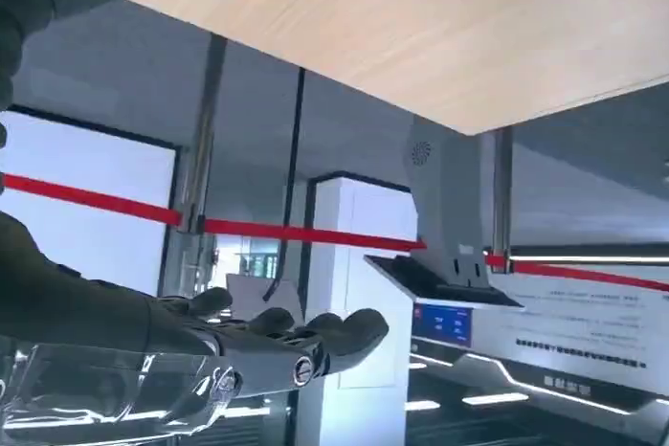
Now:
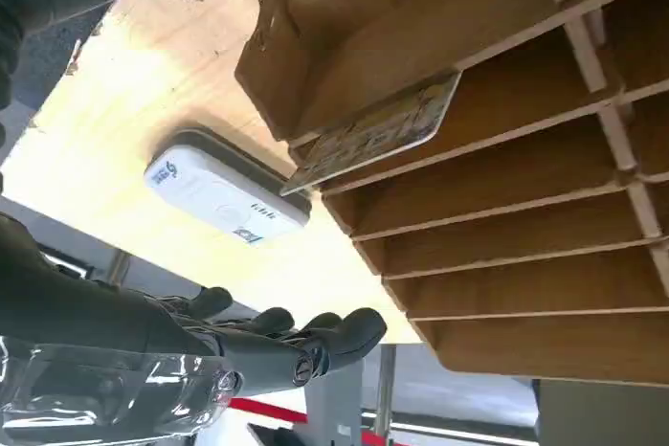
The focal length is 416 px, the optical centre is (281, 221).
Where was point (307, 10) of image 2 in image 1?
out of view
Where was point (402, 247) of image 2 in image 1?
out of view
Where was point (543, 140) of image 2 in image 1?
out of view
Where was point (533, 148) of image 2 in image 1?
out of view
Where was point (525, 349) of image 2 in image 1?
out of view
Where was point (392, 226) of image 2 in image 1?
out of view
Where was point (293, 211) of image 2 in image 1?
out of view
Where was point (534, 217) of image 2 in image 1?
out of view
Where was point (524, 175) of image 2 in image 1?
out of view
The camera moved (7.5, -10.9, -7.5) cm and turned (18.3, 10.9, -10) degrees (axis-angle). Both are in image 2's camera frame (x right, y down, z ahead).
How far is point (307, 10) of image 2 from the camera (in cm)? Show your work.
In image 1: out of view, so can't triangulate
Estimated depth ≈ 17.6 cm
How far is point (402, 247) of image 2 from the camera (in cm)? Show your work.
In image 1: out of view, so can't triangulate
Estimated depth ≈ 19.3 cm
